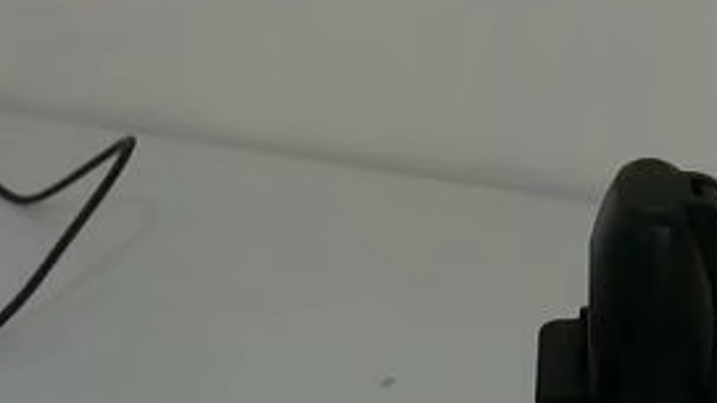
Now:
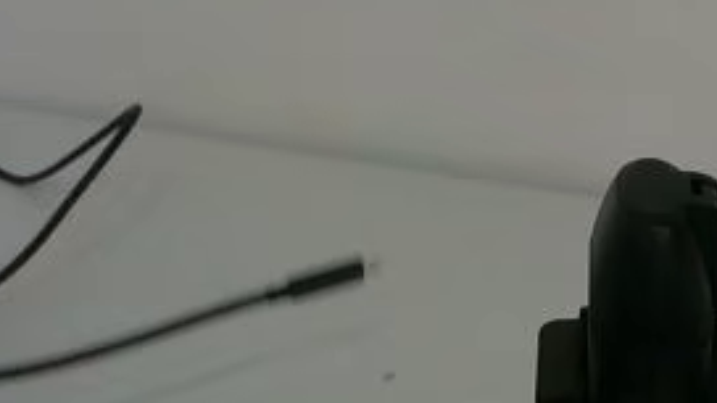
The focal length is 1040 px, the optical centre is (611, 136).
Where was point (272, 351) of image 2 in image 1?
[279, 361]
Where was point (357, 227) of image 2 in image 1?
[361, 236]
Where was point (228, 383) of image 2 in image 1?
[234, 392]
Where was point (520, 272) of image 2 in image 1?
[524, 280]
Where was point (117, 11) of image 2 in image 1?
[120, 22]
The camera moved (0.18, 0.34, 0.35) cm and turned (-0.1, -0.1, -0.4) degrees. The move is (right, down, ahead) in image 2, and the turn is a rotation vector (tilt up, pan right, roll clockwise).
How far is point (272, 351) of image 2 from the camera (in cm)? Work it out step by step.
In image 1: (279, 361)
Lens distortion: small
With the camera's turn undone = (279, 361) rotated by (0.1, 0.1, 0.4) degrees = (280, 357)
Shift in x = 280 − 272 = 8 px, too small to triangulate
Estimated depth ≈ 47.6 cm
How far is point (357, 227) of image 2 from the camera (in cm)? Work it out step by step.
In image 1: (361, 236)
Lens distortion: small
With the camera's turn undone = (361, 236) rotated by (0.1, 0.1, 0.4) degrees = (362, 232)
Shift in x = 362 − 357 = 5 px, too small to triangulate
Estimated depth ≈ 55.6 cm
